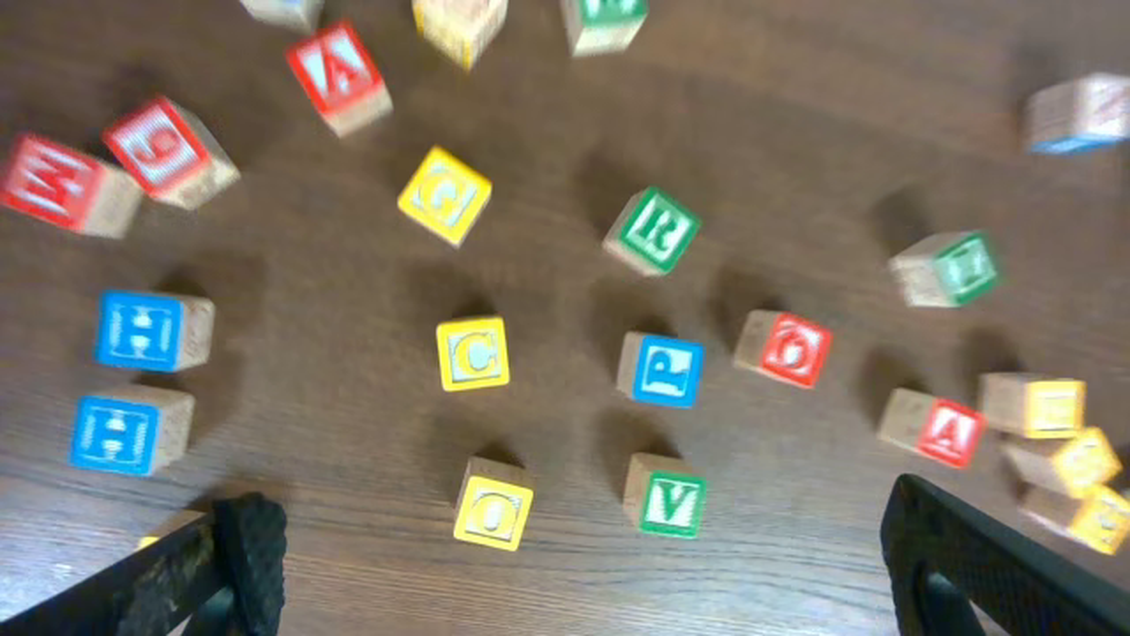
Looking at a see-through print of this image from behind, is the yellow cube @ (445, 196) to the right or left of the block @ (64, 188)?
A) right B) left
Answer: B)
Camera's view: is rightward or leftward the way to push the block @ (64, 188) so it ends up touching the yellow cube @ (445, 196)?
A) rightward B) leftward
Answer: A)
